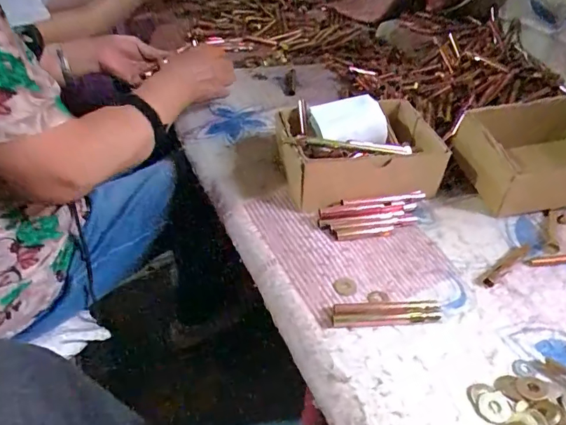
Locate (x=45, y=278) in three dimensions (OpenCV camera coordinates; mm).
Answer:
(-276, 76, 546)

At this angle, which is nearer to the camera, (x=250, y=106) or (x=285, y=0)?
(x=250, y=106)

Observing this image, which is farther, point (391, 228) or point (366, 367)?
point (391, 228)

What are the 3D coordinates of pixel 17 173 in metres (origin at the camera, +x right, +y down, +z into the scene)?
(-0.249, -0.037, 0.443)

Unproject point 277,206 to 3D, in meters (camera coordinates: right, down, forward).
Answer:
(-0.007, -0.007, 0.555)

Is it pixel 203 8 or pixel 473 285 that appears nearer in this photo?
pixel 473 285

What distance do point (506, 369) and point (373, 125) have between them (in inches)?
11.99

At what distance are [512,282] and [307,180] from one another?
243 mm

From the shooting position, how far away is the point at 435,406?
0.365 metres

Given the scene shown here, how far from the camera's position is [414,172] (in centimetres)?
53.7

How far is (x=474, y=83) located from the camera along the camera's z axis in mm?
717

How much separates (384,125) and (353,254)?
180 mm

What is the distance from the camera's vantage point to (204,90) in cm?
67.0

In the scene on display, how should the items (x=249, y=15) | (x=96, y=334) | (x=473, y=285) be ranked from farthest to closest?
(x=249, y=15), (x=96, y=334), (x=473, y=285)

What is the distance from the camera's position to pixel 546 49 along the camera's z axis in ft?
2.645

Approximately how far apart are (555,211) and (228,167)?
420mm

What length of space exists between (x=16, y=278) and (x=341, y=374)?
37.5cm

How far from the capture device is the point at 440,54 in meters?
0.807

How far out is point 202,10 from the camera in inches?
44.97

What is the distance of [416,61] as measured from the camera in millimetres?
811

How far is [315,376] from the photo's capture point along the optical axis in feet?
1.300

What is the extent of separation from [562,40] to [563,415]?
65.9cm

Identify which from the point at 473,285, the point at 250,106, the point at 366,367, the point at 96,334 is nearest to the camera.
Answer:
the point at 366,367
